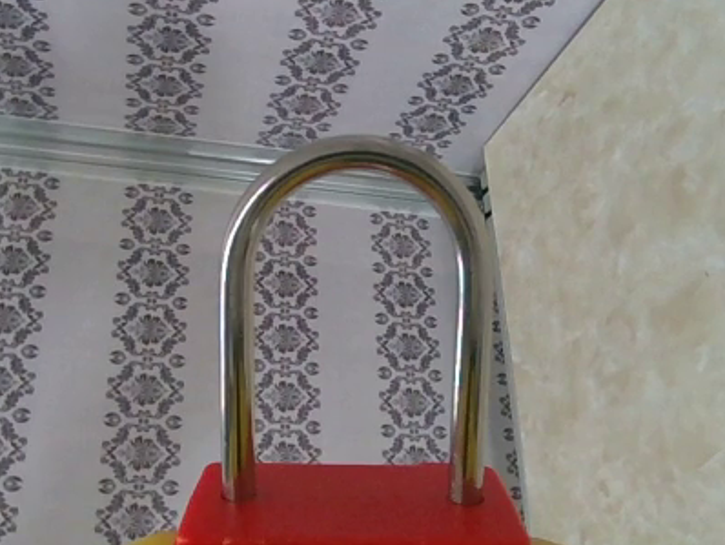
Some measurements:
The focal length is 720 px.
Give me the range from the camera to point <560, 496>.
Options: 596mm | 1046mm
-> 596mm
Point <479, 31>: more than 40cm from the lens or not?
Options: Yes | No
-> Yes
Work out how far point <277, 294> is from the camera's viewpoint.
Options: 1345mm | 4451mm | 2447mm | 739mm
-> 739mm
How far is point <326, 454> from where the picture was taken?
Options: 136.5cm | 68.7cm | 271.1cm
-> 68.7cm
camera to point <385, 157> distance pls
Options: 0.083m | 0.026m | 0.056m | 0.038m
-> 0.083m
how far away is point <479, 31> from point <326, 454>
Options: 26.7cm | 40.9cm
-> 40.9cm
